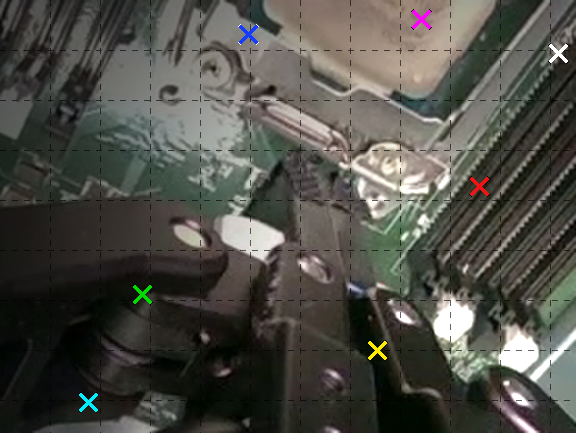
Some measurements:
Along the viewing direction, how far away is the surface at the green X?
0.10 m.

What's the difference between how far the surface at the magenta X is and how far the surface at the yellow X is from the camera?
0.06 m.

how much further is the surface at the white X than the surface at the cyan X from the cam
0.08 m.

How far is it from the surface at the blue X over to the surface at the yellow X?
0.09 m.

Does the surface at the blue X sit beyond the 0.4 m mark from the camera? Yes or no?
No.

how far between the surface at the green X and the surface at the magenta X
0.10 m.

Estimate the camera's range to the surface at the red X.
0.20 m.

